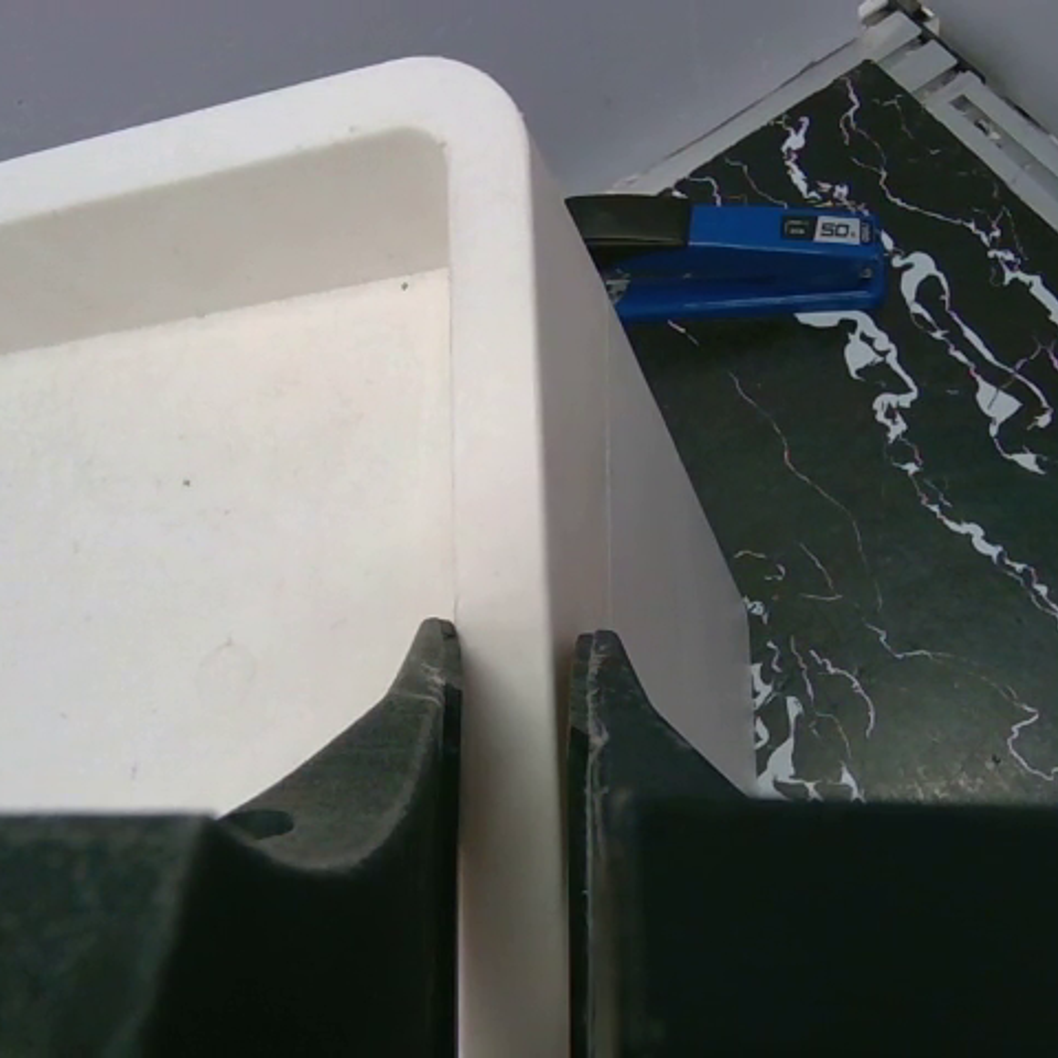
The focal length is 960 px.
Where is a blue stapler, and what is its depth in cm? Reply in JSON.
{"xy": [699, 263], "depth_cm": 43.1}
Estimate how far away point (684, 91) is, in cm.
48.3
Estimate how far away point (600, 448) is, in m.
0.171
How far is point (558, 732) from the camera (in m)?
0.100
